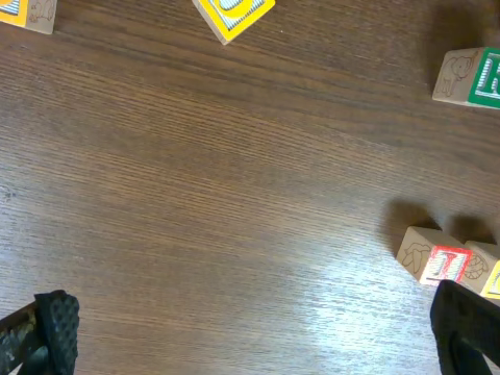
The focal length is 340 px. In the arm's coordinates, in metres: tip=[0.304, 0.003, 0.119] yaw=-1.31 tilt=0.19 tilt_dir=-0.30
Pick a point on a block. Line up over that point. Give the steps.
Block: at (483, 72)
Going straight down, the gripper lands at: (222, 181)
Error right in the picture ≈ 0.144 m
Error up in the picture ≈ 0.069 m
Picture right, in the arm's axes = (cos(yaw), sin(yaw)) = (cos(-1.31), sin(-1.31)) = (0.258, -0.966)
Picture up, in the arm's axes = (-sin(yaw), cos(yaw)) = (0.966, 0.258)
Move = error right × picture right + error up × picture up = 0.144 × (0.258, -0.966) + 0.069 × (0.966, 0.258) = (0.104, -0.121) m
Goal = tip + move = (0.304, 0.003) + (0.104, -0.121) = (0.408, -0.118) m
Distance to move = √(0.104² + (-0.121)²) = 0.160 m
Already lined up (within 0.02 m)? 0.160 ≥ 0.02, so no
